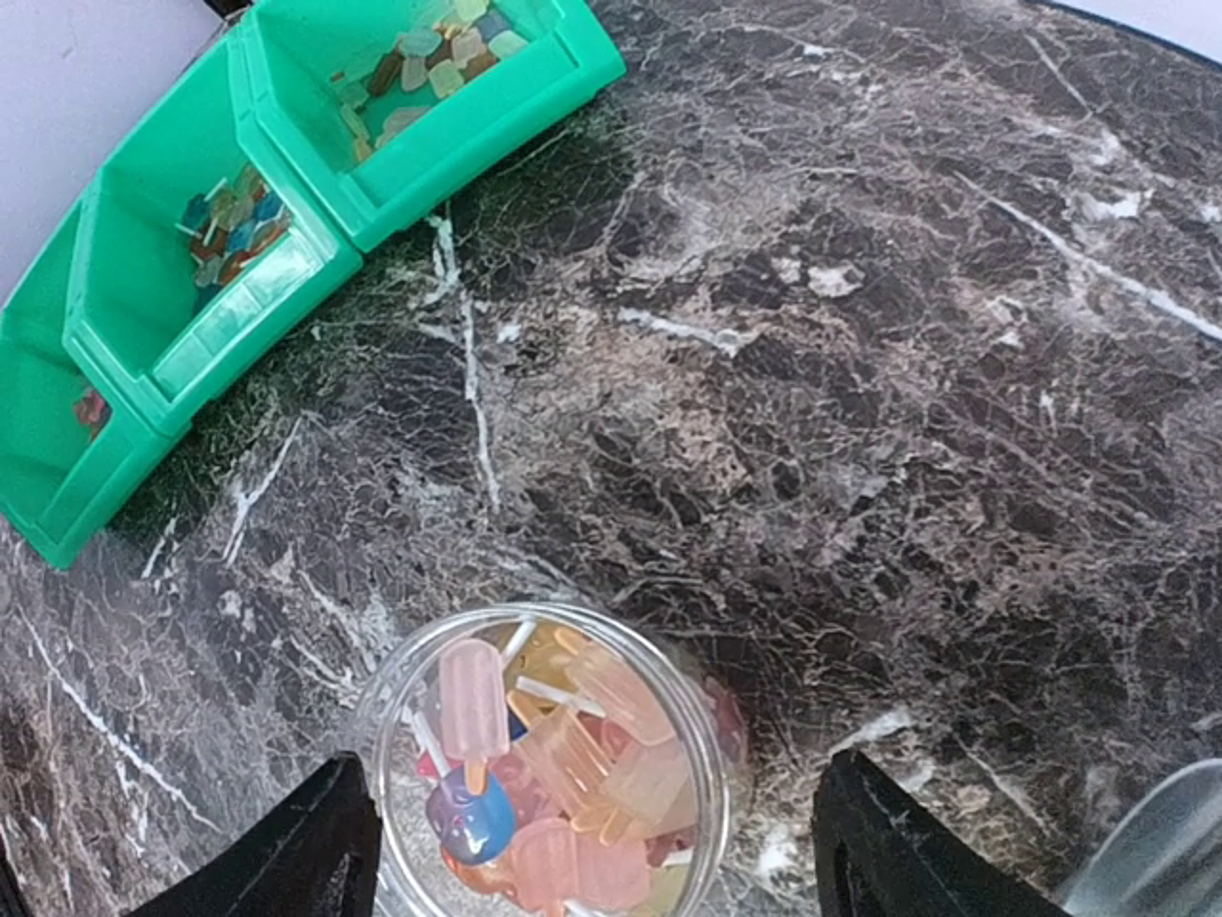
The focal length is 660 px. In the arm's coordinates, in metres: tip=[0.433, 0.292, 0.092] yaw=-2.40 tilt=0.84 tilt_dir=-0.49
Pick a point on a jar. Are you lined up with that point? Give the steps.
Jar: at (715, 772)
Where the gripper would land if it went straight down: (649, 767)
Error right in the picture ≈ 0.013 m
Error up in the picture ≈ -0.001 m
Picture right, in the arm's axes = (cos(yaw), sin(yaw)) = (cos(-2.40), sin(-2.40)) = (-0.737, -0.675)
Picture up, in the arm's axes = (-sin(yaw), cos(yaw)) = (0.675, -0.737)
Move = error right × picture right + error up × picture up = 0.013 × (-0.737, -0.675) + (-0.001) × (0.675, -0.737) = (-0.010, -0.008) m
Goal = tip + move = (0.433, 0.292) + (-0.010, -0.008) = (0.423, 0.284) m
Distance to move = √((-0.010)² + (-0.008)²) = 0.013 m
Lined up (within 0.02 m)? 0.013 < 0.02, so yes
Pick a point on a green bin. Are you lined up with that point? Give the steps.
Green bin: at (298, 42)
Where the gripper would land if it went straight down: (649, 767)
Error right in the picture ≈ -0.175 m
Error up in the picture ≈ 0.316 m
Picture right, in the arm's axes = (cos(yaw), sin(yaw)) = (cos(-2.40), sin(-2.40)) = (-0.737, -0.675)
Picture up, in the arm's axes = (-sin(yaw), cos(yaw)) = (0.675, -0.737)
Move = error right × picture right + error up × picture up = -0.175 × (-0.737, -0.675) + 0.316 × (0.675, -0.737) = (0.342, -0.115) m
Goal = tip + move = (0.433, 0.292) + (0.342, -0.115) = (0.775, 0.177) m
Distance to move = √(0.342² + (-0.115)²) = 0.361 m
Lined up (within 0.02 m)? 0.361 ≥ 0.02, so no
